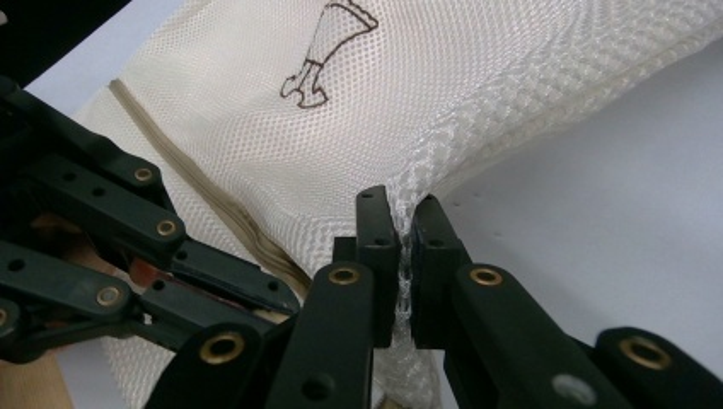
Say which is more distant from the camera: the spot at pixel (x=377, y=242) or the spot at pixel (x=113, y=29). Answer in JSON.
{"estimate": "spot at pixel (x=113, y=29)"}

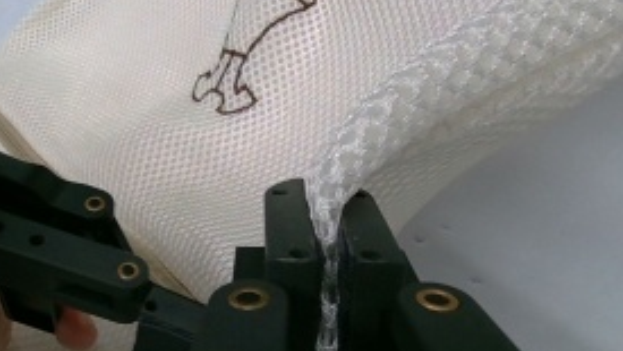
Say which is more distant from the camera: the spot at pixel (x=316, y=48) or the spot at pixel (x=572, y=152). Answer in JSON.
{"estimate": "spot at pixel (x=316, y=48)"}

